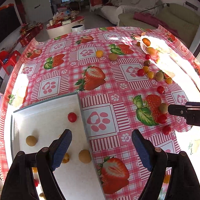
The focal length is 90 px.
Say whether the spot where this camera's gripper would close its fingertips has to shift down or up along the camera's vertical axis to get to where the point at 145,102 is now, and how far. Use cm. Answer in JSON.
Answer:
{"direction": "up", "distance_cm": 3.8}

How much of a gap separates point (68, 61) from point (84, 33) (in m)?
0.23

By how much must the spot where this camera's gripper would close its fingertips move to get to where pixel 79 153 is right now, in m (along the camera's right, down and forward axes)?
(-0.040, 0.055, 0.021)

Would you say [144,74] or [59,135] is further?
[144,74]

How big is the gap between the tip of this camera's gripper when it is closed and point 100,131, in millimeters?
63

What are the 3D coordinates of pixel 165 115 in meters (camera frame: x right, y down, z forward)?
(0.146, 0.033, 0.175)

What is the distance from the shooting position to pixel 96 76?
254 mm

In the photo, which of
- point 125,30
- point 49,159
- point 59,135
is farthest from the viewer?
point 125,30

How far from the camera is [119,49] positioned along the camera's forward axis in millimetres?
312

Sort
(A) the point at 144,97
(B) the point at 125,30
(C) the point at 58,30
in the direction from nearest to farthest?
(A) the point at 144,97, (B) the point at 125,30, (C) the point at 58,30

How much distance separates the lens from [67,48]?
33.8 cm

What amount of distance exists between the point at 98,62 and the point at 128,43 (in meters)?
0.18

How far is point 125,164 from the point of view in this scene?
0.498 ft

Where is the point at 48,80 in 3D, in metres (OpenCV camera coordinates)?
(-0.160, -0.061, 0.261)

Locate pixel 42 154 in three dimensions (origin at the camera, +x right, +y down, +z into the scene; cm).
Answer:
(-5.0, 4.6, 6.2)

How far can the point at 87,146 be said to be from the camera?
0.560 ft

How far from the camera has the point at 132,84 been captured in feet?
0.77

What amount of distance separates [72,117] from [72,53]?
0.822 ft

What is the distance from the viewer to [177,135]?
165 millimetres

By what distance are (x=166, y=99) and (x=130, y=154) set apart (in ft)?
0.56

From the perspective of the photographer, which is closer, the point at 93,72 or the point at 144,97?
the point at 144,97

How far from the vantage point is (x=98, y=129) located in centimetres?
18.8

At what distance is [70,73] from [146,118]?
238mm

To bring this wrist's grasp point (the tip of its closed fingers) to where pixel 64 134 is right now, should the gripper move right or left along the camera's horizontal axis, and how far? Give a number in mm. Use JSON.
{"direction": "left", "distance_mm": 42}

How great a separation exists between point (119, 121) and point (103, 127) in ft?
0.12

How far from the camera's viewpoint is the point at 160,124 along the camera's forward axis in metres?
0.18

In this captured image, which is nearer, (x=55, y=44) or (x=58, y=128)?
(x=58, y=128)
